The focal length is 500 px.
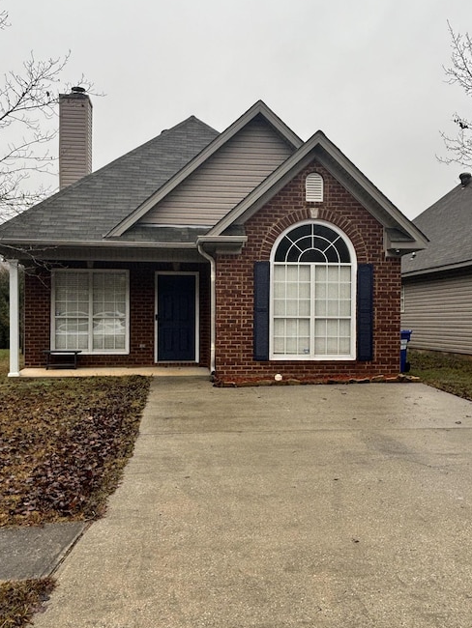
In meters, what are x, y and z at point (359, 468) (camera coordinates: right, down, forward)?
(1.17, 1.46, 4.74)

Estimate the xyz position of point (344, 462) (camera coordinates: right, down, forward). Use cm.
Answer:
(107, 147, 493)

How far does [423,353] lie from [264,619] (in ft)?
55.0

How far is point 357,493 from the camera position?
409cm

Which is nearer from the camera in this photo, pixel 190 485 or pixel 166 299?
pixel 190 485

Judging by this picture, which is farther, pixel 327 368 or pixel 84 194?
pixel 84 194

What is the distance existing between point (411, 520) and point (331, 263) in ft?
23.1

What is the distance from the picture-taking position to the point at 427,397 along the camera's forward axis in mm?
8615

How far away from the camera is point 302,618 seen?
7.80ft

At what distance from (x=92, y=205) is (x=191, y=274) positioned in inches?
116

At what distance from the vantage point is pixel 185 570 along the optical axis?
9.37 ft

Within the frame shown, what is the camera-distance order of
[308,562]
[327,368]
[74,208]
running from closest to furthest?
[308,562]
[327,368]
[74,208]

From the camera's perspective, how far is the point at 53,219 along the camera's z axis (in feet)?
37.4

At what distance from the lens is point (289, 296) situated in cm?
1003

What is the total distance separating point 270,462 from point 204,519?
4.89ft

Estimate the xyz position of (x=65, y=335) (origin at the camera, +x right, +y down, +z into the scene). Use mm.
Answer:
(-4133, 527, 12032)

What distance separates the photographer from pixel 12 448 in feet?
17.8

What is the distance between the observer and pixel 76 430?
628 centimetres

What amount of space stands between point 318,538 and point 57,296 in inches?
400

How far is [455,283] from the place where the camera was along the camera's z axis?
15.8m

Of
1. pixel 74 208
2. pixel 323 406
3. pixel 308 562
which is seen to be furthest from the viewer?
pixel 74 208

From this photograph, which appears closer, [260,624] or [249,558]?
[260,624]

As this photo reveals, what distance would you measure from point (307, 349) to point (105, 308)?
16.8 ft
